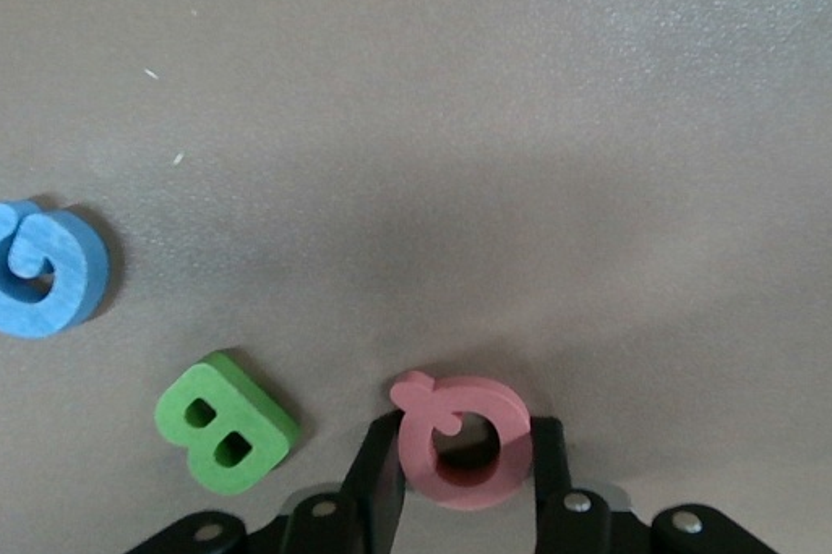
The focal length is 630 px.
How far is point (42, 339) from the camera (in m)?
0.156
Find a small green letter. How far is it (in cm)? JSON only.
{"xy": [234, 431], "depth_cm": 15.2}
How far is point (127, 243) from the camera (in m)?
0.152
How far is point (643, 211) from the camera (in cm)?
14.6
